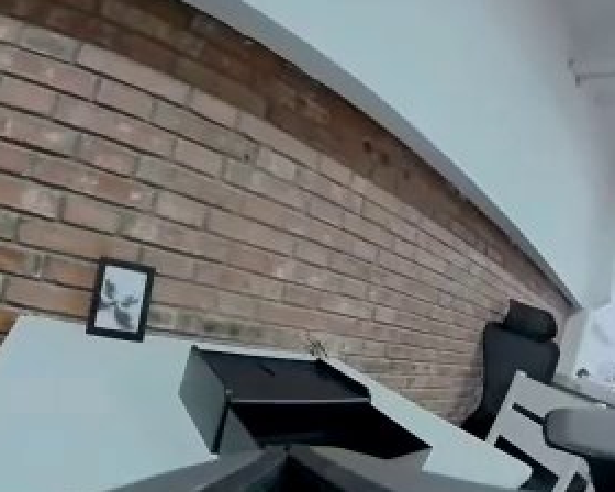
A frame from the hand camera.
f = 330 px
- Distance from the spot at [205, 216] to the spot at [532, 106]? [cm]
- 153 cm
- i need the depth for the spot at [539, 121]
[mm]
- 1402 mm
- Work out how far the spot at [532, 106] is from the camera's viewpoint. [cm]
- 134 cm
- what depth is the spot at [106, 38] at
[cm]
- 53 cm
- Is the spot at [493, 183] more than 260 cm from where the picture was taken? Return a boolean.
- false
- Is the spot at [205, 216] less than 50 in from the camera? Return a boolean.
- true
